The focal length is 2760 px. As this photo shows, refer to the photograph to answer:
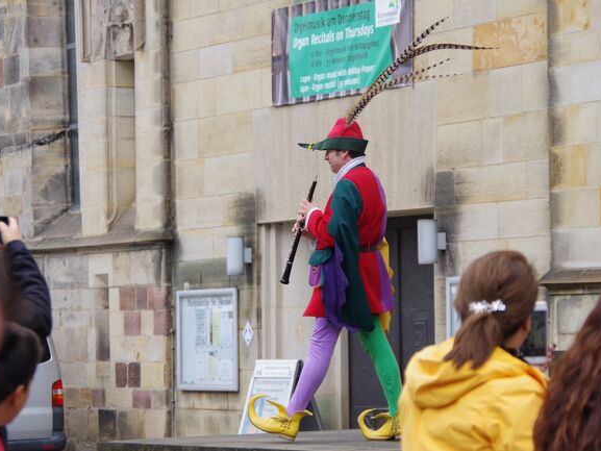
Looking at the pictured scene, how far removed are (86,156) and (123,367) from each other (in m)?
2.62

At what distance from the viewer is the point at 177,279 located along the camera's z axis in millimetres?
26716

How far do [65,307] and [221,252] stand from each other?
12.3 ft

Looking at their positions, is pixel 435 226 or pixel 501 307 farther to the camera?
pixel 435 226

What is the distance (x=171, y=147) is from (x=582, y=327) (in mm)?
21126

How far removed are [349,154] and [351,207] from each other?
1.58 feet

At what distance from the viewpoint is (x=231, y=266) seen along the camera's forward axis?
82.8 ft

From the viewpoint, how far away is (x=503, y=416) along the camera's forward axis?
247 inches

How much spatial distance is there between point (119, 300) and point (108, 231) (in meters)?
0.89

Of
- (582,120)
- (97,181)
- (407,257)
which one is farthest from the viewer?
(97,181)

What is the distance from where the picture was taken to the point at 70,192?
30.5 m

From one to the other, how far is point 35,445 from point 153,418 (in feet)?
15.4

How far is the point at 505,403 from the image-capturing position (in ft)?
20.6

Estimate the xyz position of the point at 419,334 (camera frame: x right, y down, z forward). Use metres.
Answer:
(1.01, 0.93, 23.50)

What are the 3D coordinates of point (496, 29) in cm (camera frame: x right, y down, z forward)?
(149, -149, 2104)

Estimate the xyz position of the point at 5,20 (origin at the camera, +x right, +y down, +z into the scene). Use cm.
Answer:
(-333, -232, 3110)

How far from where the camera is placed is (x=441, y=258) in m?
21.9

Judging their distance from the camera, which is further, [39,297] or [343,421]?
[343,421]

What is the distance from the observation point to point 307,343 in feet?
81.2

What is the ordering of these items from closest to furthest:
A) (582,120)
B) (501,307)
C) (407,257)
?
1. (501,307)
2. (582,120)
3. (407,257)

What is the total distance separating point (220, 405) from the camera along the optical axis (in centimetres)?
2572

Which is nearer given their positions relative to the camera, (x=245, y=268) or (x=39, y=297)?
(x=39, y=297)

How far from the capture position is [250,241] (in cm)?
2537
